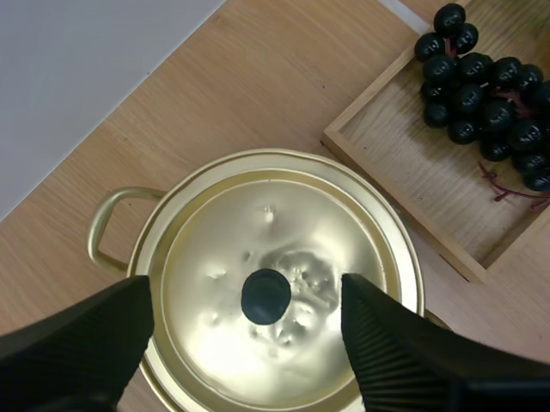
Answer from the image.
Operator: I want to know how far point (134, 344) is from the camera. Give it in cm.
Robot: Around 10.3 centimeters.
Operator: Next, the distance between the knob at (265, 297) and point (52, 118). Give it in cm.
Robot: Around 25.7 centimeters.
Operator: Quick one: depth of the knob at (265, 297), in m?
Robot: Around 0.164 meters.
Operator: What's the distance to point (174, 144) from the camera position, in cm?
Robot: Around 28.2 centimeters.
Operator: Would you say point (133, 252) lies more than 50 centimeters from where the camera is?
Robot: No.
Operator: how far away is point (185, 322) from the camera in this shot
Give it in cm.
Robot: Around 19.5 centimeters.
